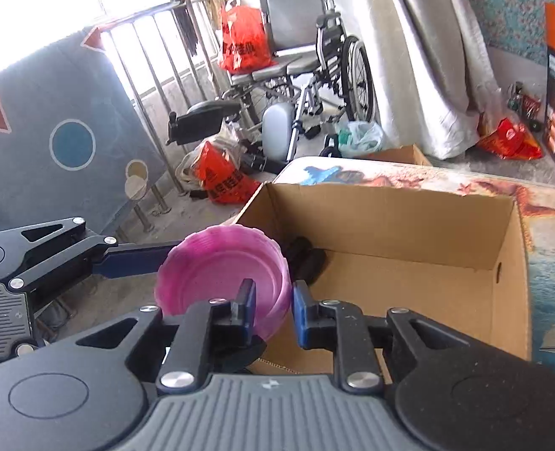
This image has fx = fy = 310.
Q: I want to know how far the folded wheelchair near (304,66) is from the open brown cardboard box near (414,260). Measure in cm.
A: 107.4 cm
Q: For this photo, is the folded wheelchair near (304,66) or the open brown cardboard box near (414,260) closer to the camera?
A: the open brown cardboard box
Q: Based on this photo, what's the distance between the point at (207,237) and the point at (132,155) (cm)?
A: 140.9 cm
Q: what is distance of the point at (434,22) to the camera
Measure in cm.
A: 87.7 cm
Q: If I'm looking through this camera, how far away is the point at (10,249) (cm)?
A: 13.2 cm
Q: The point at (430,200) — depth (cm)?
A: 31.8 cm
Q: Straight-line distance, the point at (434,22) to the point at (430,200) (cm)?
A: 99.4 cm
